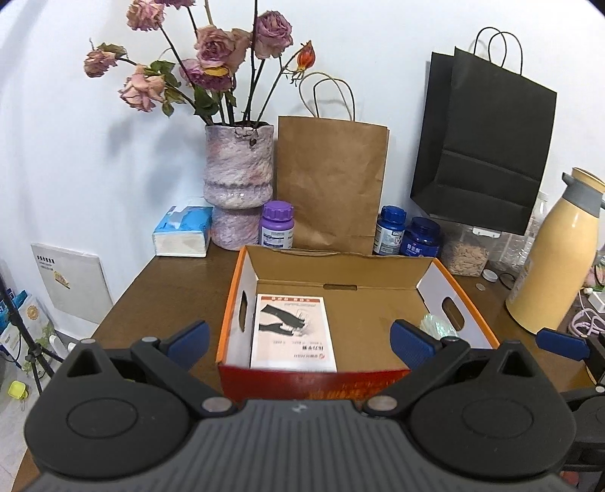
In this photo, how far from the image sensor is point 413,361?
0.373 ft

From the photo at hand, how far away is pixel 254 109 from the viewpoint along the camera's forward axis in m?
0.516

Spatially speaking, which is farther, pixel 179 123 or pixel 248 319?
pixel 179 123

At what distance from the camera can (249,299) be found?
39.2cm

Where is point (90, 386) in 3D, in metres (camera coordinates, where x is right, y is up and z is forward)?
(-0.055, -0.035, 0.052)

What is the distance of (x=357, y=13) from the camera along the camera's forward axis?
39.9cm

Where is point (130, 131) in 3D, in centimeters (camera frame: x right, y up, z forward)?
(-40.9, 29.1, 54.2)

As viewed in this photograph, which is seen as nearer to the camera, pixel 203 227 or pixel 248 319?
pixel 248 319

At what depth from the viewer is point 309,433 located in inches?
1.96

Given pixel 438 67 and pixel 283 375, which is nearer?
pixel 283 375

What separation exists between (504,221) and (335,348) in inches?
17.02

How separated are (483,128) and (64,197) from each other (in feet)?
3.571

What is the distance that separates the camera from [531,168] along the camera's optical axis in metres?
0.408

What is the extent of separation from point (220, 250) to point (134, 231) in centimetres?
32.6

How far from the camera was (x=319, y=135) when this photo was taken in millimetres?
478

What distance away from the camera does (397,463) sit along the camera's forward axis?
39 mm

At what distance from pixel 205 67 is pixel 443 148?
401 mm

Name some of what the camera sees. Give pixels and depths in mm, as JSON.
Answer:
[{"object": "cup", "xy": [441, 326], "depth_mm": 326}, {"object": "brown paper bag", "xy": [333, 181], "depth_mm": 508}, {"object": "tissue pack", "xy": [183, 231], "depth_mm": 484}, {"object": "black bag", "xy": [488, 144], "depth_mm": 410}]
